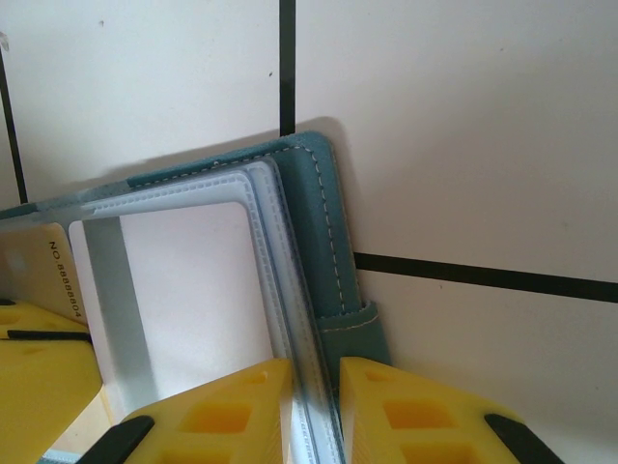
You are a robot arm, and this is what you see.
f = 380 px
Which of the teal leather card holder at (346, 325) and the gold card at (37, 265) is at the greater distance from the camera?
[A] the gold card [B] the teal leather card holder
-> A
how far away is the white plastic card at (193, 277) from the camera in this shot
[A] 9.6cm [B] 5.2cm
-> A
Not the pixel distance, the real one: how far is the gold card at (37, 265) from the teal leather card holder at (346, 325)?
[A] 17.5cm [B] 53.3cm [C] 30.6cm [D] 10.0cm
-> D
